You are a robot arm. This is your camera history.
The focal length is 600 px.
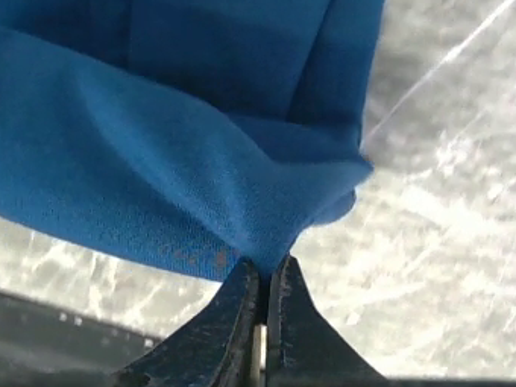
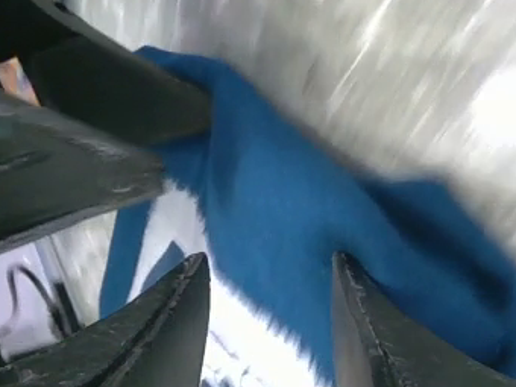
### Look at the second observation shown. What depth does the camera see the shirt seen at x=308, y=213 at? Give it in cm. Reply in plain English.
I'd estimate 16.9 cm.

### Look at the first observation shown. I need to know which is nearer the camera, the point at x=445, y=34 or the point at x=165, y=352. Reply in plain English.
That's the point at x=165, y=352.

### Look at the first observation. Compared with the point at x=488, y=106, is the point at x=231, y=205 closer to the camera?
Yes.

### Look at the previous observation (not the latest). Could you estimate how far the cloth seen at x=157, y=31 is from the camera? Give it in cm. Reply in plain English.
Approximately 27.4 cm.

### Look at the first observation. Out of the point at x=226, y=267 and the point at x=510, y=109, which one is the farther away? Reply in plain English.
My answer is the point at x=510, y=109.

